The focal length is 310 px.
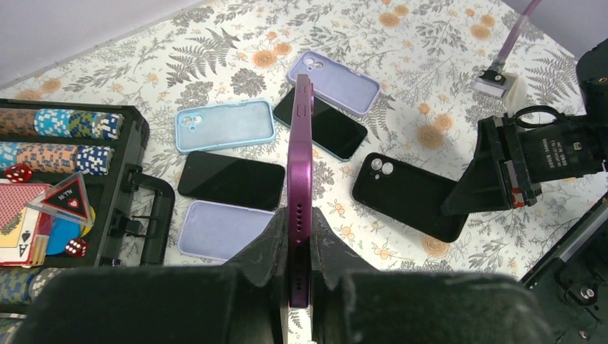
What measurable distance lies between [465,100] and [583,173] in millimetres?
281

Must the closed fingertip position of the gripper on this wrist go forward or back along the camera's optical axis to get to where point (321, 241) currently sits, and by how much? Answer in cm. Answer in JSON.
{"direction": "back", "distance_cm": 5.2}

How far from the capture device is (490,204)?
34.2 cm

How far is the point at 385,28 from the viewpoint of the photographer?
0.59m

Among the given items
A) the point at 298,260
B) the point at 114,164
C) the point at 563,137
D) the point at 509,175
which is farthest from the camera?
the point at 114,164

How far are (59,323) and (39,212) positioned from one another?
0.42 metres

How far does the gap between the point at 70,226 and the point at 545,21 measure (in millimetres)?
889

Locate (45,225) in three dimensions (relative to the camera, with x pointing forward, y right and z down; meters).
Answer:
(0.350, -0.298, 0.058)

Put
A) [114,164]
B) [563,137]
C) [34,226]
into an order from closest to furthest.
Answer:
[563,137]
[34,226]
[114,164]

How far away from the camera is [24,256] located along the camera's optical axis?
0.33 metres

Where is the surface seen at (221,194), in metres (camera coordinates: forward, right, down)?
(0.437, -0.118, 0.027)

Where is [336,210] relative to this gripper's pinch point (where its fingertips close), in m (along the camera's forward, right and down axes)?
(0.297, 0.047, 0.032)

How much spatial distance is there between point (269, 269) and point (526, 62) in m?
0.70

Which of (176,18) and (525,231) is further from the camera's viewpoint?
(176,18)

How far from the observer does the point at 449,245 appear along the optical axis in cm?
43.5

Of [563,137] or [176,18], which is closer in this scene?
[563,137]

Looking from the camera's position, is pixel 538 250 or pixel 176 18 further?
pixel 176 18

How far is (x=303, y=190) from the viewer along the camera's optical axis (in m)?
0.10

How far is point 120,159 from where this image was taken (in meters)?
0.40

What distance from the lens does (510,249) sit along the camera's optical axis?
0.44m

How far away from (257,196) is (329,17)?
0.39m

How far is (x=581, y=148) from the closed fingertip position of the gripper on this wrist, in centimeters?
29.1

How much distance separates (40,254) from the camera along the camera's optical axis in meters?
0.34

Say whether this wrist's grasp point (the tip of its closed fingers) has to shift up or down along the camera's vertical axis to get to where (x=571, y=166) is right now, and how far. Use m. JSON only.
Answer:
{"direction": "up", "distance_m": 0.027}

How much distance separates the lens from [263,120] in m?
0.49

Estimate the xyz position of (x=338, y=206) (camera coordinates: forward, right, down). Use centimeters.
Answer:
(44.9, 4.8, 4.5)

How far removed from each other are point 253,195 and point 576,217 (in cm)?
48.7
